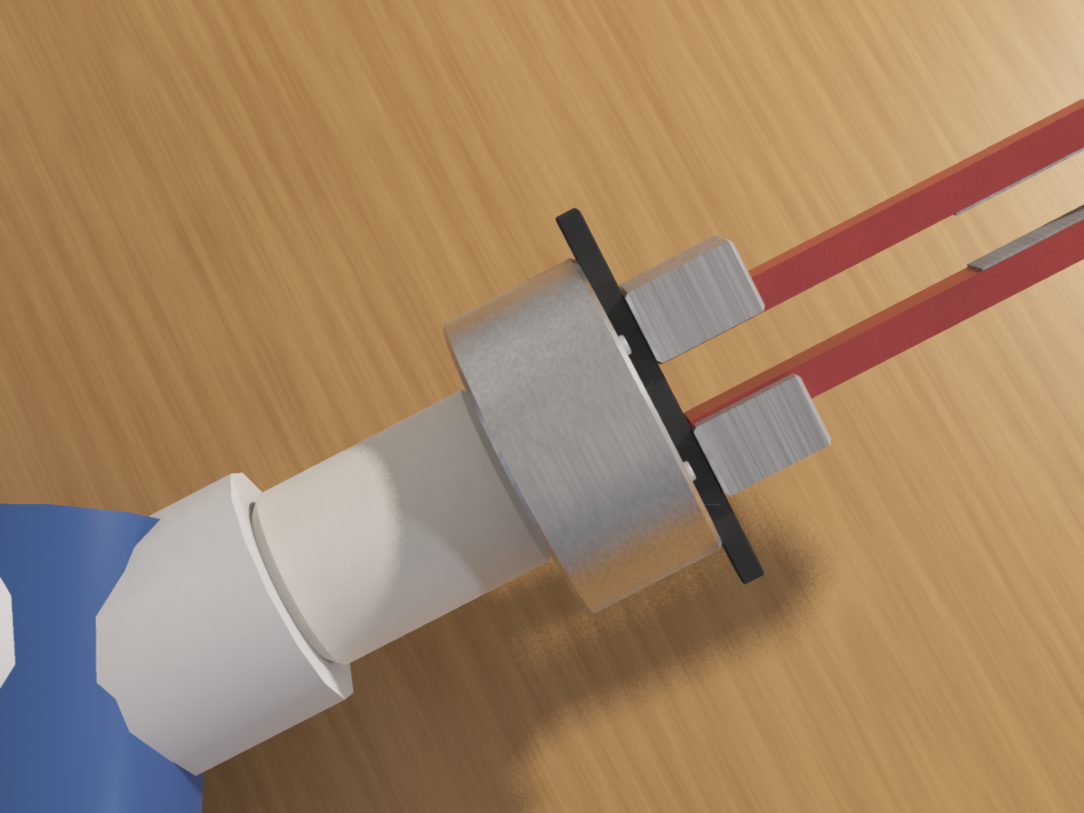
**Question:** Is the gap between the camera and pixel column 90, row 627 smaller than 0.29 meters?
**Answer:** No

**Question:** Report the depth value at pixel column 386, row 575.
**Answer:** 0.454 meters

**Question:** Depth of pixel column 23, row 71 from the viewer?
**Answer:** 0.598 meters

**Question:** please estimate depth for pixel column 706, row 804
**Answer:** 0.537 meters

